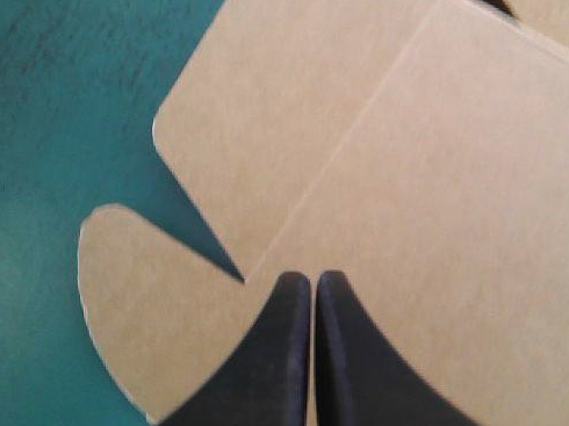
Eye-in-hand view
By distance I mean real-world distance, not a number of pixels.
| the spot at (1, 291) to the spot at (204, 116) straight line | 0.16 m |
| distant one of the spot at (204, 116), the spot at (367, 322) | The spot at (204, 116) |
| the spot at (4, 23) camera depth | 0.39 m |
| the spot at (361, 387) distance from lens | 0.08 m |
